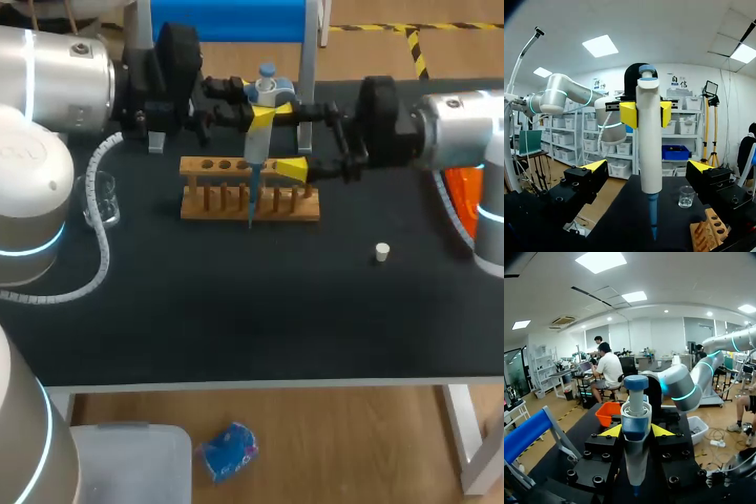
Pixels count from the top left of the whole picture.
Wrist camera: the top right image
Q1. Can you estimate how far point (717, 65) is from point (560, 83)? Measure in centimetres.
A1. Just about 305.8 centimetres.

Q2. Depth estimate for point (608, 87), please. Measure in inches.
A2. That's 105.9 inches.

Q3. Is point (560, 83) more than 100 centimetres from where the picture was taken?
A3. No

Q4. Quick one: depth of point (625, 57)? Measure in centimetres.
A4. Point (625, 57) sits about 223.0 centimetres away.

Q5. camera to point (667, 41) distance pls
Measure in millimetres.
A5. It's about 1514 millimetres away.

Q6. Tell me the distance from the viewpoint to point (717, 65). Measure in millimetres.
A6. Its depth is about 1791 millimetres.

